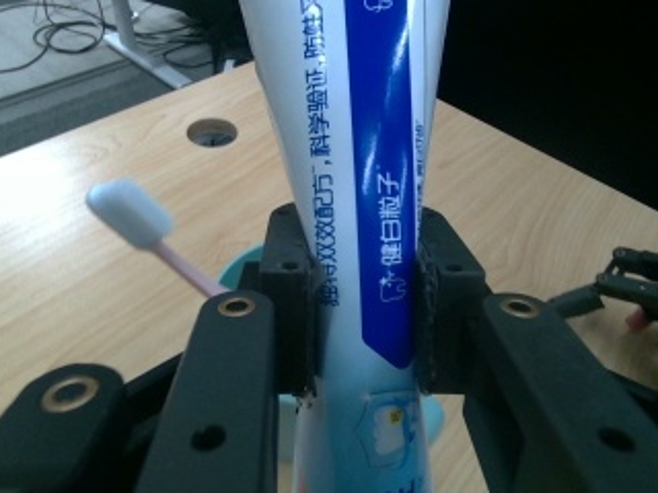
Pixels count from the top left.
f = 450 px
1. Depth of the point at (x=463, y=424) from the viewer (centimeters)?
27.4
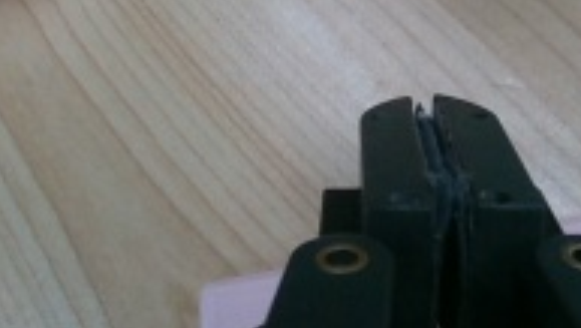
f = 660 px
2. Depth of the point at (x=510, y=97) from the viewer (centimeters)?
12.4
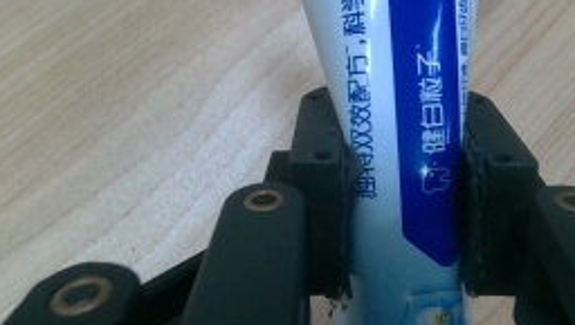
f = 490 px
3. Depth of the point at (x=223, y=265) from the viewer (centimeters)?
6.5
